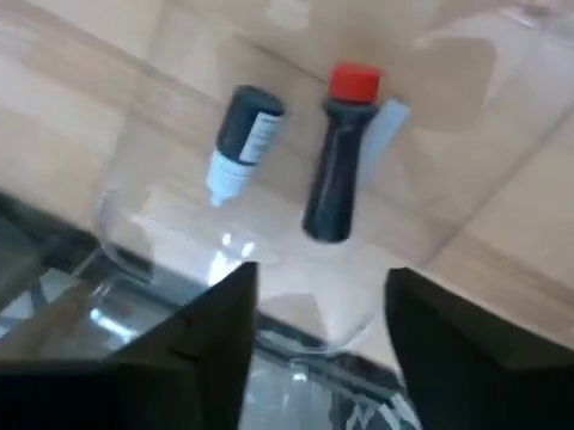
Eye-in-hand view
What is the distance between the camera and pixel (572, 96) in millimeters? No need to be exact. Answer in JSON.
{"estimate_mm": 135}

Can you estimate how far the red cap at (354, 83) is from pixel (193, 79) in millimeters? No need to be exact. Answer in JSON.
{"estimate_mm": 63}

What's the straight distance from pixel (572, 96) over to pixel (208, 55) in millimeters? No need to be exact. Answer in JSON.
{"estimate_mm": 131}

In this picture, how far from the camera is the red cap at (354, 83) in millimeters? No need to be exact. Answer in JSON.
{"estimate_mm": 126}

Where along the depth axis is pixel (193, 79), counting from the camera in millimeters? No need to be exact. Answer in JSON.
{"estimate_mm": 149}

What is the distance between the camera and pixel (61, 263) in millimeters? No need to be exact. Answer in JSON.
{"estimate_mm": 207}

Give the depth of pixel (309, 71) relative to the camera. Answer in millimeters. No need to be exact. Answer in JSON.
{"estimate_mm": 142}

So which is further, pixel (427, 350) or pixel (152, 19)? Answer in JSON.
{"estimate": "pixel (152, 19)"}

